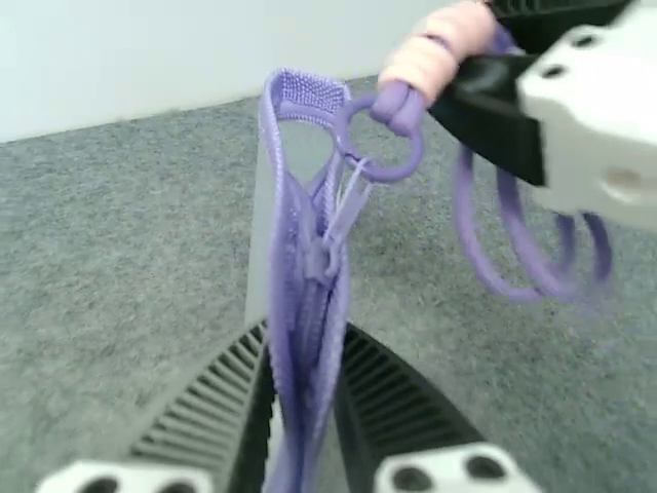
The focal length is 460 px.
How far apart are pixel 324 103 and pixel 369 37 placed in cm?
41.9

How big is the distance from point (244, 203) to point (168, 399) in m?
0.332

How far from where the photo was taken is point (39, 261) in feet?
1.111

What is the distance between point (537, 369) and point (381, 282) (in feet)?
0.442

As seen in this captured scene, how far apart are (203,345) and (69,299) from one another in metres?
0.100

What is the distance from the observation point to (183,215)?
15.42 inches

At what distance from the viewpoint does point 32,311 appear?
1.025ft

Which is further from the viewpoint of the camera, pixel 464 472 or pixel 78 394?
pixel 78 394

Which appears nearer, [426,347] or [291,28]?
[426,347]

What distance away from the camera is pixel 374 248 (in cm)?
40.7

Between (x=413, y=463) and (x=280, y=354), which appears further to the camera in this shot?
(x=280, y=354)

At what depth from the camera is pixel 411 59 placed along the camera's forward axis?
130 mm

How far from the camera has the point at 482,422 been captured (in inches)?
12.59

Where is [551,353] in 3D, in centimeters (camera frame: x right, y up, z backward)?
(17.7, -8.5, -36.7)

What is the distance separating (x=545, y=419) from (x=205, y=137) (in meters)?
0.384

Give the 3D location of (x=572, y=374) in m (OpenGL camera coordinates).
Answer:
(0.189, -0.098, -0.359)

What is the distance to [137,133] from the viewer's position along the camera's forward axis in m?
0.448

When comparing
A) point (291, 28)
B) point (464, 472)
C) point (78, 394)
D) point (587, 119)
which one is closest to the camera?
point (464, 472)

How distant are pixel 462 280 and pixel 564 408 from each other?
12.1 centimetres

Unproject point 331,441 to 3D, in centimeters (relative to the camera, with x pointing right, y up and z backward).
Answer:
(0.2, -12.2, -29.3)

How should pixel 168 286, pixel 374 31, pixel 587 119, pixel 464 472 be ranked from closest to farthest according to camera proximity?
pixel 464 472 < pixel 587 119 < pixel 168 286 < pixel 374 31

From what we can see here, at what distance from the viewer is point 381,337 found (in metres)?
0.349

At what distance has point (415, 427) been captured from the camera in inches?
3.41
